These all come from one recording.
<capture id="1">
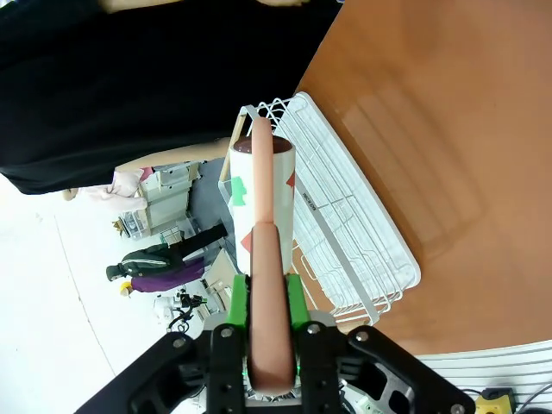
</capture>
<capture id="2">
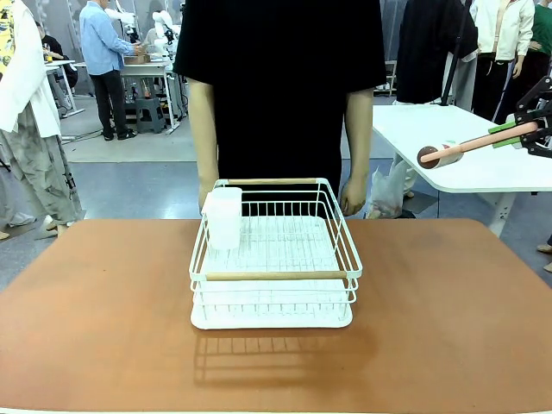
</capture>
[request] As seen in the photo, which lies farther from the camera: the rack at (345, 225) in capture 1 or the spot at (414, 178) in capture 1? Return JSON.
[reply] {"estimate": "rack at (345, 225) in capture 1"}
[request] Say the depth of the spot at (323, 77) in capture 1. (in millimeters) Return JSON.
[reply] {"estimate_mm": 538}
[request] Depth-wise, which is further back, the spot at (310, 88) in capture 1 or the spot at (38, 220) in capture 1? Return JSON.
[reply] {"estimate": "spot at (38, 220) in capture 1"}
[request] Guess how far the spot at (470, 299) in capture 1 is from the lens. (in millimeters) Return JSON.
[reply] {"estimate_mm": 420}
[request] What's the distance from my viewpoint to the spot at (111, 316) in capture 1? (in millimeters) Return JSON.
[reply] {"estimate_mm": 4780}
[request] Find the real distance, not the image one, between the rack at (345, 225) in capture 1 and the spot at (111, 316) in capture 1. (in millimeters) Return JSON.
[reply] {"estimate_mm": 5463}
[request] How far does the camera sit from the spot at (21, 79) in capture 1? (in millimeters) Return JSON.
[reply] {"estimate_mm": 357}
